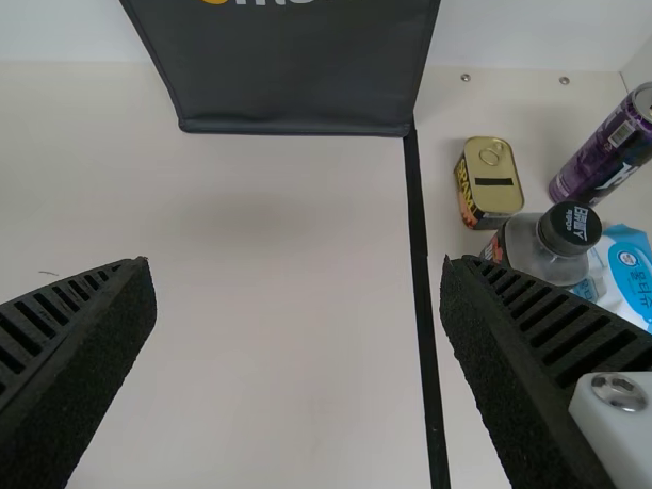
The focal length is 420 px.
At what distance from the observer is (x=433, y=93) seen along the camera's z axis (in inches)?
23.10

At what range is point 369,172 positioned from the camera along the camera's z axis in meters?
0.53

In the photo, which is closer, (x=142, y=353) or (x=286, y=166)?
(x=142, y=353)

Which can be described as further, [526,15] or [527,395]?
[526,15]

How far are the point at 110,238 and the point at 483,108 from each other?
51.1 centimetres

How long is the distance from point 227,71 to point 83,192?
23.0 centimetres

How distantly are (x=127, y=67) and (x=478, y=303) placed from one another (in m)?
0.65

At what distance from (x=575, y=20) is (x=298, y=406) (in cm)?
59.6

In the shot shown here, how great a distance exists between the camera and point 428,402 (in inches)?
16.25

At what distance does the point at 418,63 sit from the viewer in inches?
17.73

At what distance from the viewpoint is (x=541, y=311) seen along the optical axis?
8.5 centimetres

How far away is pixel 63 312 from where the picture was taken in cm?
8.5

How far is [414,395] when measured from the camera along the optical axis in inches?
16.33

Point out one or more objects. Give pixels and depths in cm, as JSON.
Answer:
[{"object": "blue-white pack", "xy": [635, 280], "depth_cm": 41.0}, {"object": "purple can", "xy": [609, 146], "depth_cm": 41.2}, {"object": "dark-capped bottle", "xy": [551, 248], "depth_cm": 31.2}]

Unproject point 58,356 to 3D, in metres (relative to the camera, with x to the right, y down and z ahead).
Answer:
(-0.047, 0.020, 0.074)

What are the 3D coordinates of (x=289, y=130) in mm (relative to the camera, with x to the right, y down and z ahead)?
(-48, -148, 543)

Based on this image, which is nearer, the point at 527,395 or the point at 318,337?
the point at 527,395

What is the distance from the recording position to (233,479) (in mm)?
381
